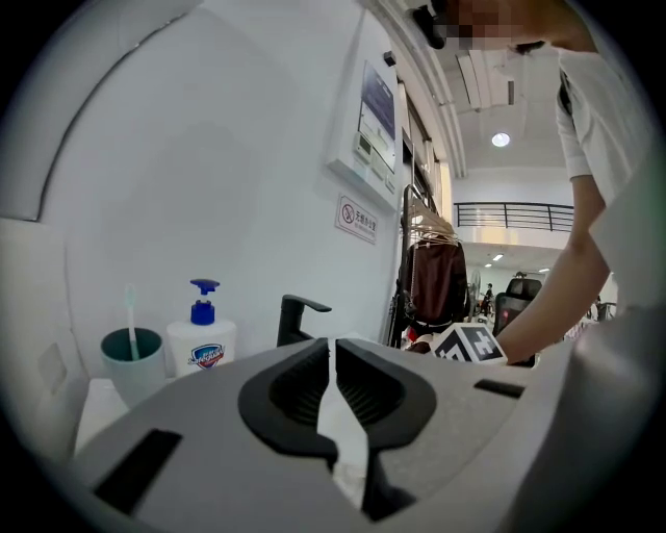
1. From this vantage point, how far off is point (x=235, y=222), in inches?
Approximately 10.9 inches
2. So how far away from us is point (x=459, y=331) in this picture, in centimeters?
Approximately 15.1 centimeters
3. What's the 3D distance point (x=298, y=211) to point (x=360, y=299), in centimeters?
Approximately 40.5 centimeters
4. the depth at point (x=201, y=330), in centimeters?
Approximately 14.9 centimeters
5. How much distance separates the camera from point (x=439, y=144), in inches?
Approximately 120.3 inches
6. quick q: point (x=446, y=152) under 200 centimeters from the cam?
No
